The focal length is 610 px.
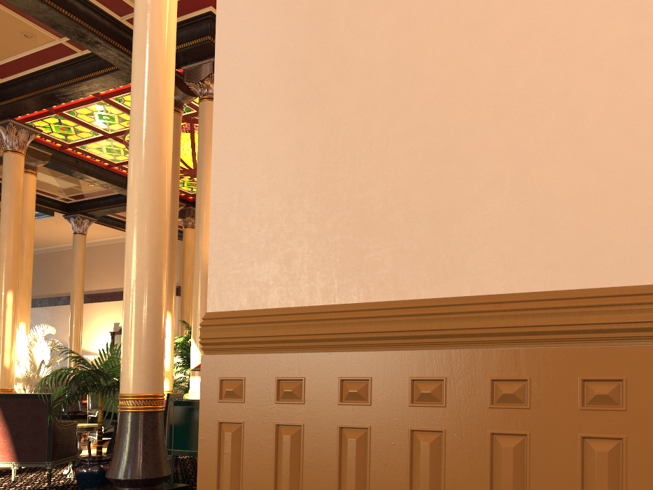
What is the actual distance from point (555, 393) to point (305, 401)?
1.03 meters

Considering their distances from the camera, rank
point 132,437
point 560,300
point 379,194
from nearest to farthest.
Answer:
point 560,300 < point 379,194 < point 132,437

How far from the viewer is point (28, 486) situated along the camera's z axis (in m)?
5.81

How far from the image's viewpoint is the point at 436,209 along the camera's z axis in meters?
2.44

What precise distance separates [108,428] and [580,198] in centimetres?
684

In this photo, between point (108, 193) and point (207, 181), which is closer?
point (207, 181)

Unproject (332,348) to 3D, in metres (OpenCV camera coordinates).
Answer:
(0.03, 0.43, 2.53)

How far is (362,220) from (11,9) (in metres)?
8.87

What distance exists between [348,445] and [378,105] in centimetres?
141

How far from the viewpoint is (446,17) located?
260 cm

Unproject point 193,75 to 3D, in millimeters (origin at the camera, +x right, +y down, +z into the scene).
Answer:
(-2032, -2502, 10042)

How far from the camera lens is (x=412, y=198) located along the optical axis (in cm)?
250

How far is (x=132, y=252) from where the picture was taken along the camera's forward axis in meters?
5.20

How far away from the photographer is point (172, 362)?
31.6 ft

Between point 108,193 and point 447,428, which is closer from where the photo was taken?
point 447,428

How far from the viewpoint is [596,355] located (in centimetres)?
199

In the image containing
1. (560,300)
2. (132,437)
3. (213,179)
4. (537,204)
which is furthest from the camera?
(132,437)

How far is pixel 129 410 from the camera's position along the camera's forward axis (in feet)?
16.0

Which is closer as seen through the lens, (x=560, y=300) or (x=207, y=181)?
(x=560, y=300)

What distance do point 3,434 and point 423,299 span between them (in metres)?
4.95

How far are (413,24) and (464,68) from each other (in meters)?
0.32

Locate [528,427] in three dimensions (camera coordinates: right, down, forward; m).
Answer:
(0.72, 0.64, 2.05)

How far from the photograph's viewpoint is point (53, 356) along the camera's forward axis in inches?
512
